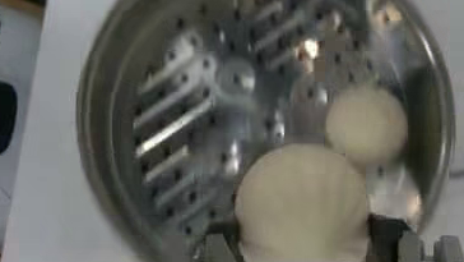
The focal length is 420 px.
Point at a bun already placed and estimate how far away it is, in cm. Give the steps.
Location: (366, 123)
Edge pixels: (335, 100), (401, 151)
Apparent span = sqrt((401 - 335)^2 + (151 - 100)^2) = 83 px
Physical span ≈ 7.4 cm
Depth = focal length * physical span / apparent span = 420 * 7.4 / 83 = 37.4 cm
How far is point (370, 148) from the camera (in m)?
0.370
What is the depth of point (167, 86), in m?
0.385
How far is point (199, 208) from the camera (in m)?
0.376
